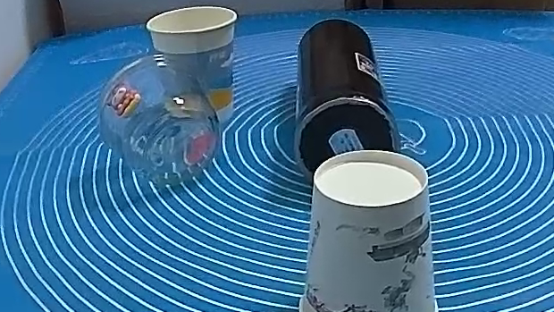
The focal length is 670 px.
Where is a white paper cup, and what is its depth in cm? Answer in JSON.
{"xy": [368, 303], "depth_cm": 29.6}
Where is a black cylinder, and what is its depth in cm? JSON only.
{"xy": [343, 113], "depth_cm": 40.0}
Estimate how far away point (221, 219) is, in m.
0.42
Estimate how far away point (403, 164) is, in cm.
30.0
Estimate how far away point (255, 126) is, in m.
0.52
